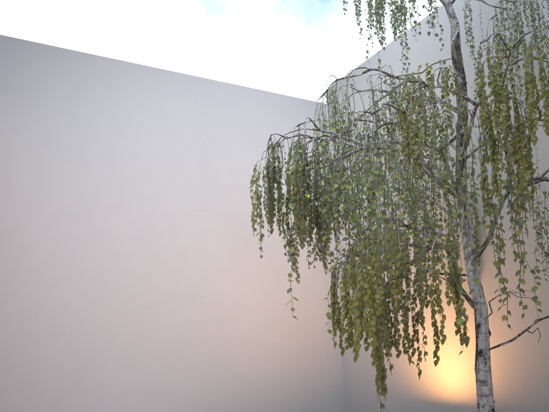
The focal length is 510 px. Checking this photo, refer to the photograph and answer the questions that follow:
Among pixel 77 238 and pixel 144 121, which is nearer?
pixel 77 238

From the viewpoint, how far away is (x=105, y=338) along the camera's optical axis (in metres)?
4.22

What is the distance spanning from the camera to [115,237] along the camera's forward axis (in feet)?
14.5

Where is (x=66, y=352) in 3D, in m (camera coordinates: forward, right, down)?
(4.10, -1.41, 1.05)

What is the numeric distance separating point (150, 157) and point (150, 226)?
573mm

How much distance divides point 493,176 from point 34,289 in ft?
10.9

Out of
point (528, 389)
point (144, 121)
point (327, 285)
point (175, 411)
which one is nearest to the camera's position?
point (528, 389)

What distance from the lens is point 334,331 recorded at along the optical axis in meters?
2.46

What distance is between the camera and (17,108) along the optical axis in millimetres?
4347

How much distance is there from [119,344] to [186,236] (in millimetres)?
968

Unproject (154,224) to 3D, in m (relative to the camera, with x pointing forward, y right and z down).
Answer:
(4.54, -0.93, 0.16)

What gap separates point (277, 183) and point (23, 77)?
2.46m

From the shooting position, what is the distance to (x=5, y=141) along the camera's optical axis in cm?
427

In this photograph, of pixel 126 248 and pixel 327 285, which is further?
pixel 327 285

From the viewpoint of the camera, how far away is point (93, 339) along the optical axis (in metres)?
4.18

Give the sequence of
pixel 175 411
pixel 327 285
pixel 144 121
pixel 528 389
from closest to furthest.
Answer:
pixel 528 389
pixel 175 411
pixel 144 121
pixel 327 285

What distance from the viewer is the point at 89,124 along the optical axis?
4.52m

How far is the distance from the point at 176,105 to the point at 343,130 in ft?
6.78

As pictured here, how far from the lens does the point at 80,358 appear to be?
412cm

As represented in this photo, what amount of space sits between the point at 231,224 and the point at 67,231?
3.94 feet

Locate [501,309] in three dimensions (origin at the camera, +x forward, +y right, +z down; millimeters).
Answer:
(3219, 1519, 696)

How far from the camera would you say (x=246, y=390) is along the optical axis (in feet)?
14.9

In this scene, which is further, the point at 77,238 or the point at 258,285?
the point at 258,285
